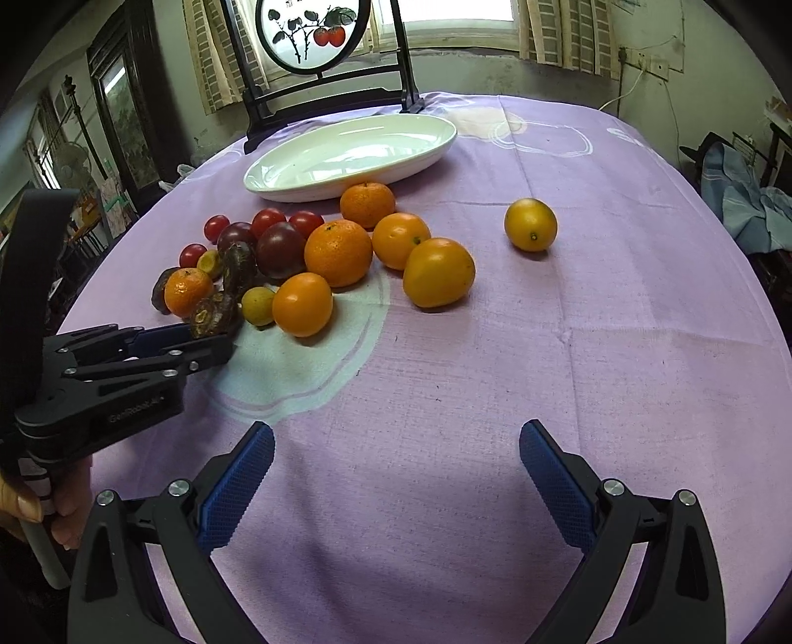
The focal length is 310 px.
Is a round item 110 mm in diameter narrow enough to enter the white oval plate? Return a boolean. True
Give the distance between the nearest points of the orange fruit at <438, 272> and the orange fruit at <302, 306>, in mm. 40
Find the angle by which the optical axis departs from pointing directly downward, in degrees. 40
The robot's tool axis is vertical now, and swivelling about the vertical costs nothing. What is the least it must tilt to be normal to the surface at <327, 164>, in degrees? 1
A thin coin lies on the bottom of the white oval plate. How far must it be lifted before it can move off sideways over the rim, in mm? 31
